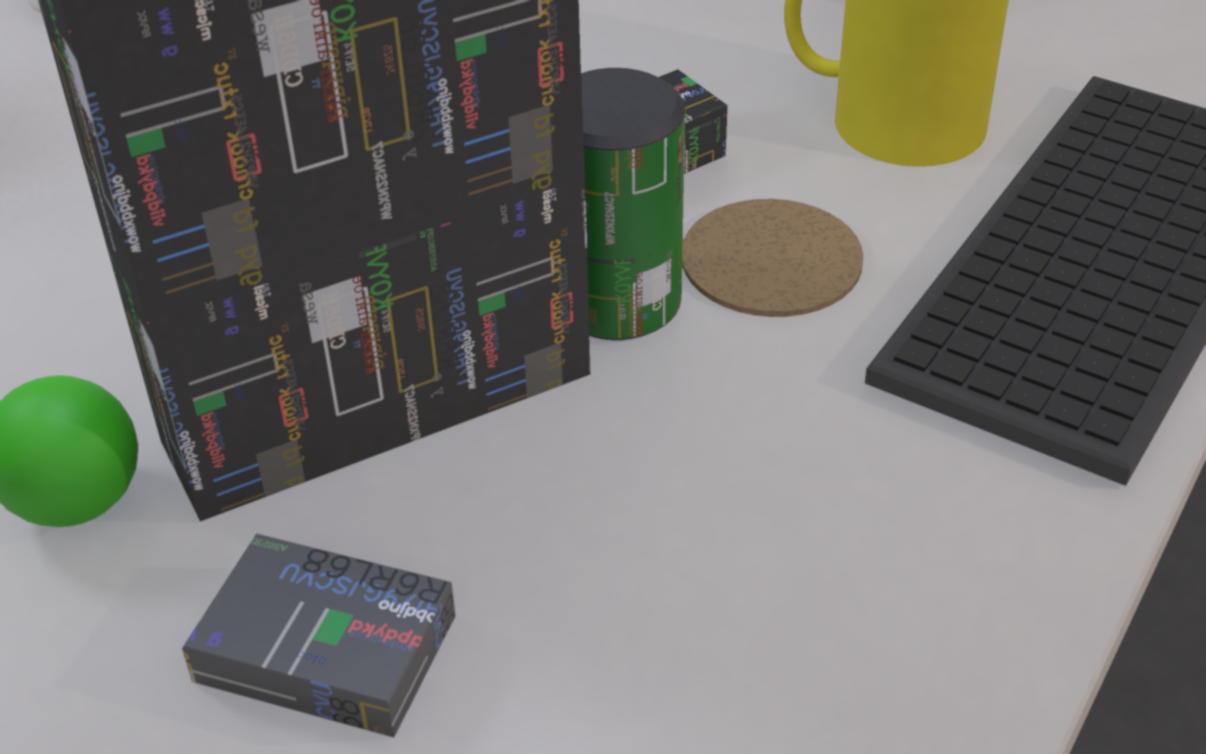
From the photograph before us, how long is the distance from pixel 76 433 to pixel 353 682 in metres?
0.17

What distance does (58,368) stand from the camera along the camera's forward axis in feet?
2.69

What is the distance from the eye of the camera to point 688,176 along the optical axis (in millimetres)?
929

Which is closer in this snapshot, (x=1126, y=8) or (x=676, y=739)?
(x=676, y=739)

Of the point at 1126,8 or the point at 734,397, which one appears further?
the point at 1126,8

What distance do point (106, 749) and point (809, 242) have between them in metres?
0.44

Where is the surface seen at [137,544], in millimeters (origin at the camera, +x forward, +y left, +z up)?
(732, 206, -74)

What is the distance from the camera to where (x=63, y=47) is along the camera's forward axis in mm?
600

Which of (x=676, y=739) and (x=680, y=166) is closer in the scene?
(x=676, y=739)

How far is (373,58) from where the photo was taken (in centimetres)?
63.9

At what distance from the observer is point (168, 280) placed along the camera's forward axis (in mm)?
654

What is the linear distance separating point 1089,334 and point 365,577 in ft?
1.21

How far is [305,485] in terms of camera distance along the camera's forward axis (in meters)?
0.76

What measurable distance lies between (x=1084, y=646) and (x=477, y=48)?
0.35 metres

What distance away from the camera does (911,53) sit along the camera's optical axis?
2.904 ft

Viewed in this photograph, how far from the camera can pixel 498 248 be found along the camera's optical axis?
729 millimetres

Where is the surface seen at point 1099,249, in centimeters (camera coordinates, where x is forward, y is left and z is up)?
(84.7, -25.4, 6.5)
